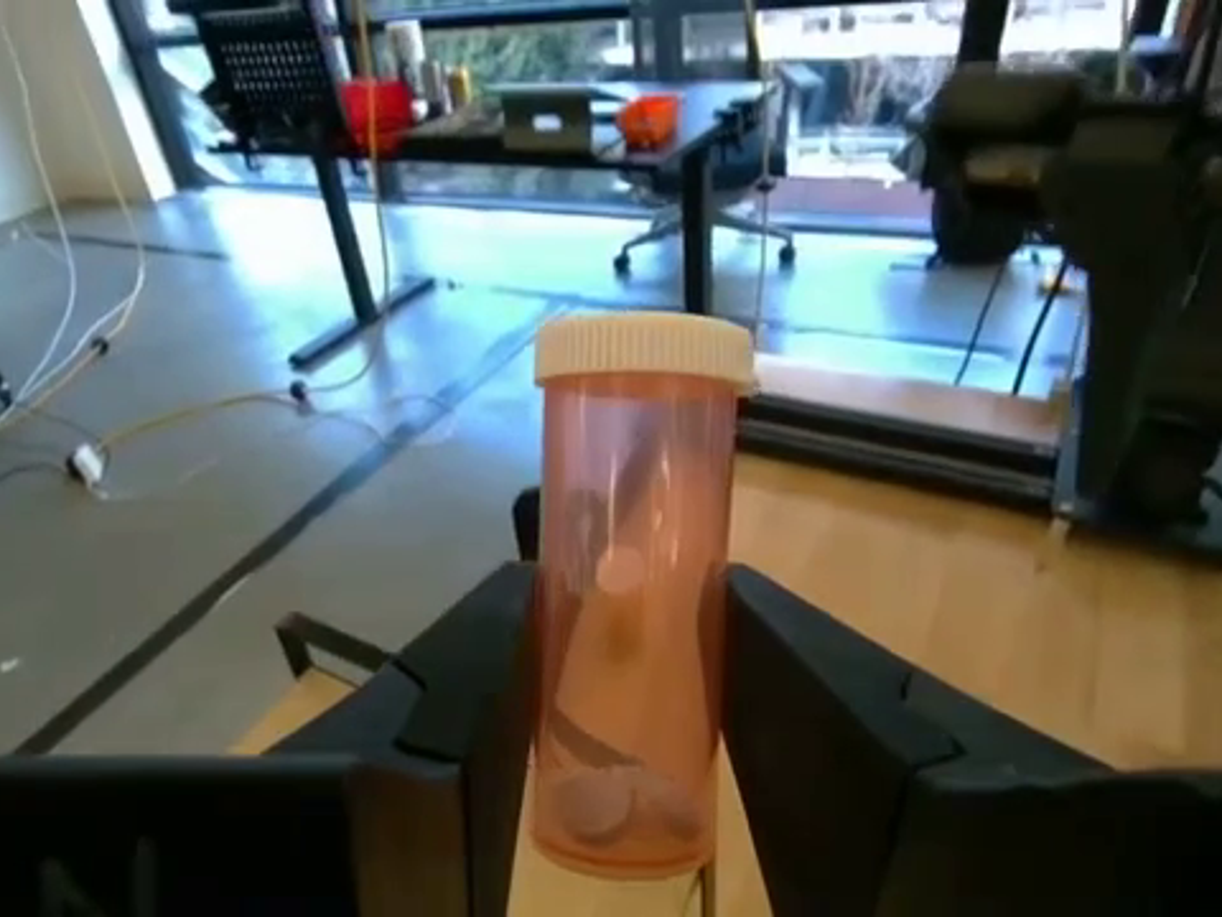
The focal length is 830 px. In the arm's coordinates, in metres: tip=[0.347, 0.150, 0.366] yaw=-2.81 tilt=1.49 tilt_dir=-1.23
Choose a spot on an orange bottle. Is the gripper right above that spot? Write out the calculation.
Orange bottle: at (642, 373)
Where the gripper would land: (627, 610)
Error right in the image ~ 0.004 m
Error up in the image ~ 0.000 m
Image right, in the arm's axes = (cos(yaw), sin(yaw)) = (cos(-2.81), sin(-2.81)) = (-0.946, -0.326)
Image up, in the arm's axes = (-sin(yaw), cos(yaw)) = (0.326, -0.946)
Move = error right * image right + error up * image up = 0.004 * (-0.946, -0.326) + 0.000 * (0.326, -0.946) = (-0.004, -0.001) m
New position = tip + move = (0.347, 0.150) + (-0.004, -0.001) = (0.343, 0.149) m
Length of the move = sqrt((-0.004)**2 + (-0.001)**2) = 0.004 m
Lined up (within 0.02 m)? 0.004 < 0.02, so yes
